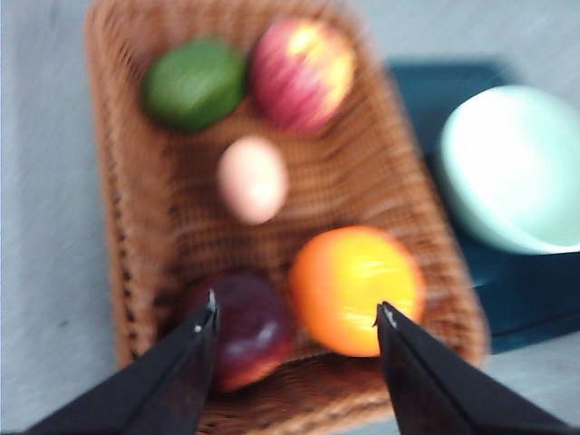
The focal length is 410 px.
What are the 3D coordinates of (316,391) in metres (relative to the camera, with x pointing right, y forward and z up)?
(0.008, 0.225, -0.095)

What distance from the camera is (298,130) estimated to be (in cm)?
30.4

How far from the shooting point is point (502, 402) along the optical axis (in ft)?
0.249

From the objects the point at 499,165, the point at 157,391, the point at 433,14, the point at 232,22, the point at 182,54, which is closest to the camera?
the point at 157,391

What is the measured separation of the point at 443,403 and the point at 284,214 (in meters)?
0.230

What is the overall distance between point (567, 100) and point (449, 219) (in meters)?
0.226

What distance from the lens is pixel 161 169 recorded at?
287 millimetres

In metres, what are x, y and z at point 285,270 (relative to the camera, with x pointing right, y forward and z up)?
(-0.011, 0.288, -0.038)

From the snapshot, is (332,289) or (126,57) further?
(126,57)

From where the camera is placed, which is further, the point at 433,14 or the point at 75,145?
the point at 433,14

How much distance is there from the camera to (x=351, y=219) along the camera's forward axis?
1.025 ft

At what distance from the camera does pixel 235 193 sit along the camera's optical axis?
26.6 centimetres

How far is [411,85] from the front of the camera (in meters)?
0.393

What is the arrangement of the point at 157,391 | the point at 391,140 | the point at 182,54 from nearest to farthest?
the point at 157,391 → the point at 182,54 → the point at 391,140

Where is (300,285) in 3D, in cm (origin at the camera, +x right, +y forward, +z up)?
(-0.1, 23.9, -4.0)

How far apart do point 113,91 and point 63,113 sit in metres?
0.083

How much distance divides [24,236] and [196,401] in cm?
22.5

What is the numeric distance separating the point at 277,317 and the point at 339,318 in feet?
0.111

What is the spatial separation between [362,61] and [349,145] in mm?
63

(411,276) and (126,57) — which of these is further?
(126,57)

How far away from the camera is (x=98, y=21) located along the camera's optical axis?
0.871 feet

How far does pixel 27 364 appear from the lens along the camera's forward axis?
241 mm

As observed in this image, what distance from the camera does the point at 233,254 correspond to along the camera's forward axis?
0.282 meters
